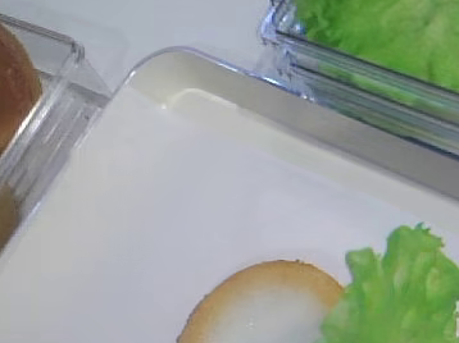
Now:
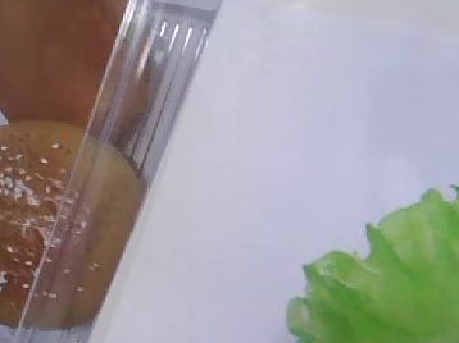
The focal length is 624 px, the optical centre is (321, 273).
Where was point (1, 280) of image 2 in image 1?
out of view
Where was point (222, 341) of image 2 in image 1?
[85, 317]
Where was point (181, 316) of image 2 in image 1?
[50, 299]
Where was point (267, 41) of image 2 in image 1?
[143, 126]
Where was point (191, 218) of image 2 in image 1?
[68, 231]
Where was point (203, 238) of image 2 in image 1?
[76, 246]
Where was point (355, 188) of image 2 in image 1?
[197, 228]
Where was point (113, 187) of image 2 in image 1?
[2, 200]
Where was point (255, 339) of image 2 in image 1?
[113, 317]
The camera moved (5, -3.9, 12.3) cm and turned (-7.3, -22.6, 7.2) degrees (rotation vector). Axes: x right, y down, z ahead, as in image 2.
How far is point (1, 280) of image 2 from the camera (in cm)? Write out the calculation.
In image 1: out of view, so can't triangulate
Depth ≈ 25.9 cm
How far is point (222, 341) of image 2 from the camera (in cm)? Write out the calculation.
In image 1: (85, 317)
Lens distortion: small
With the camera's turn undone = (85, 317) rotated by (7.3, 22.6, -7.2) degrees = (343, 249)
Parallax in x = 343 - 222 = 121 px
Pixels from centre = 343 - 321 = 22 px
Depth = (focal length · move right - pixels from centre · move ahead) / parallax = (624 · 5 - 22 · 12.3) / 121 = (3120 - 270.6) / 121 = 2849.4 / 121 = 23.5 cm
